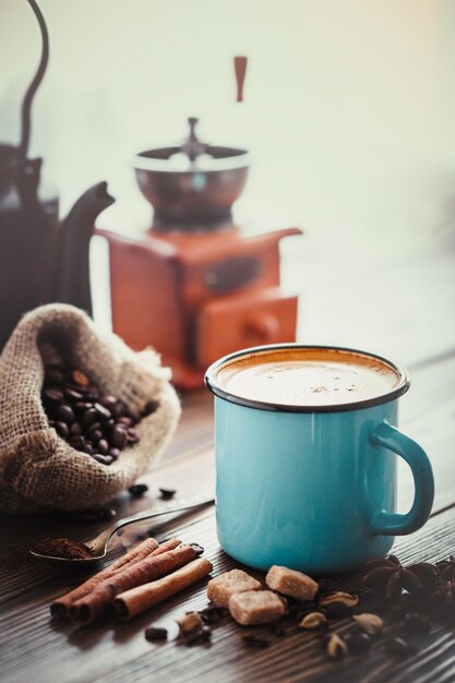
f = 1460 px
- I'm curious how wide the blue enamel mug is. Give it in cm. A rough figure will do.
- approx. 8 cm
